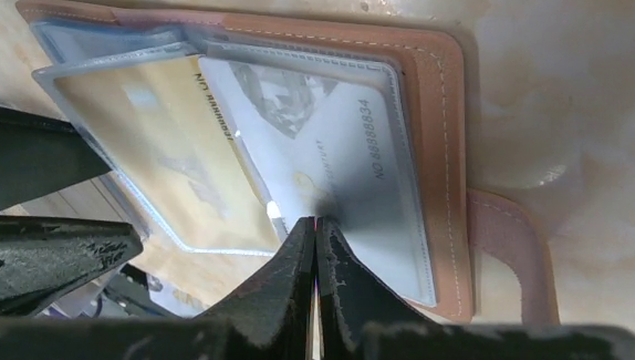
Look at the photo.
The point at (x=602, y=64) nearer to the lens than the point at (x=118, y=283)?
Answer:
yes
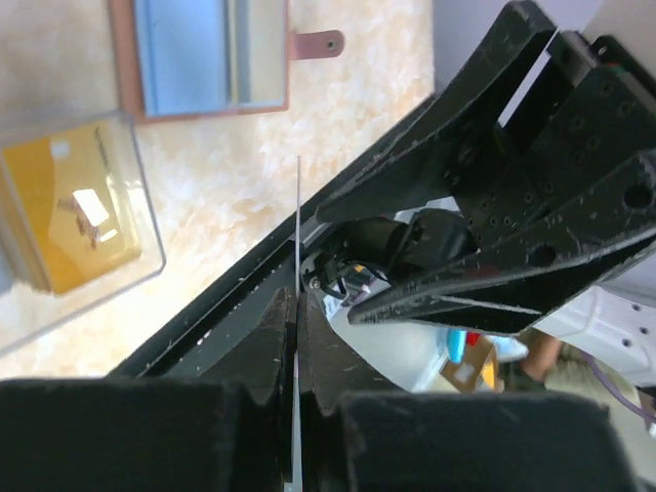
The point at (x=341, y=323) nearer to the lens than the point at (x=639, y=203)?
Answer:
no
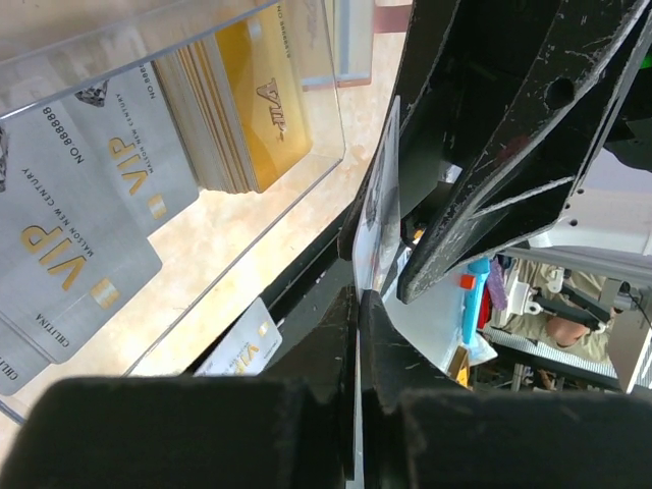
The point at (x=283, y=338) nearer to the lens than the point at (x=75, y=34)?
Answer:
no
